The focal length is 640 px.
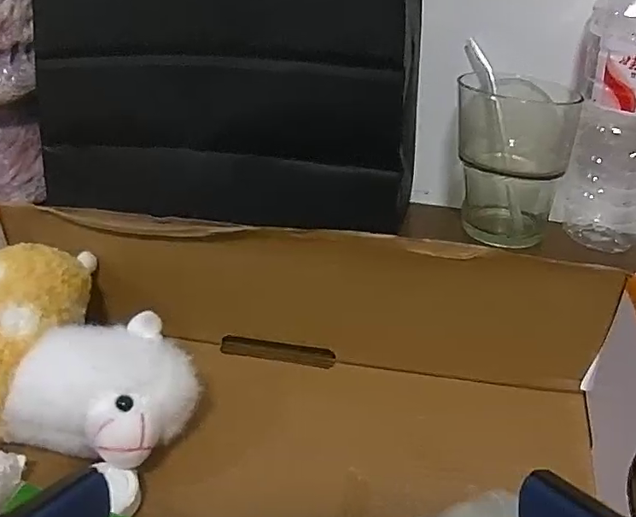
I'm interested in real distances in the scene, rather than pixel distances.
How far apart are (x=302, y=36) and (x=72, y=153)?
18.5 centimetres

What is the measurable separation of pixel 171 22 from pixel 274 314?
0.198 m

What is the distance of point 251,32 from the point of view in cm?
36.0

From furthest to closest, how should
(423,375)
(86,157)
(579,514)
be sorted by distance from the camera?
(86,157) → (423,375) → (579,514)

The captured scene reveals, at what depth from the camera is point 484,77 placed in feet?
1.449

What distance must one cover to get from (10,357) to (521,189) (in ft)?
1.057

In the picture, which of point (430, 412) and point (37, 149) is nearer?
point (430, 412)

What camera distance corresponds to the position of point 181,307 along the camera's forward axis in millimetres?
319

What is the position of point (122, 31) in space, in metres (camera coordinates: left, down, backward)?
(0.124, -0.148, -0.378)

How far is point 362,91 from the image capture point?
1.168 ft

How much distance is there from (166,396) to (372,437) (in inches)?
3.60

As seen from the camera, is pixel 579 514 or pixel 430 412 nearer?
pixel 579 514

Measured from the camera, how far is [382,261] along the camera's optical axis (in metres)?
0.281

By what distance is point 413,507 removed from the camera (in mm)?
234

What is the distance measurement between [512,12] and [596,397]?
288 mm

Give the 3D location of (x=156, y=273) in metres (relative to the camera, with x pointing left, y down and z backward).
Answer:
(0.081, 0.007, -0.313)

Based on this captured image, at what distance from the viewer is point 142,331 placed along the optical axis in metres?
0.257

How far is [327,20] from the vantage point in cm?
34.3

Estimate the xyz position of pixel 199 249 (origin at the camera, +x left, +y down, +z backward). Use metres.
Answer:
(0.057, -0.004, -0.302)

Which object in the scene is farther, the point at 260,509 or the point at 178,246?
the point at 178,246

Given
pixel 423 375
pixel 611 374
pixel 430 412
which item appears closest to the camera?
pixel 611 374

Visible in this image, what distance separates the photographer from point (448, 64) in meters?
0.450

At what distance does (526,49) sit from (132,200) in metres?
0.302
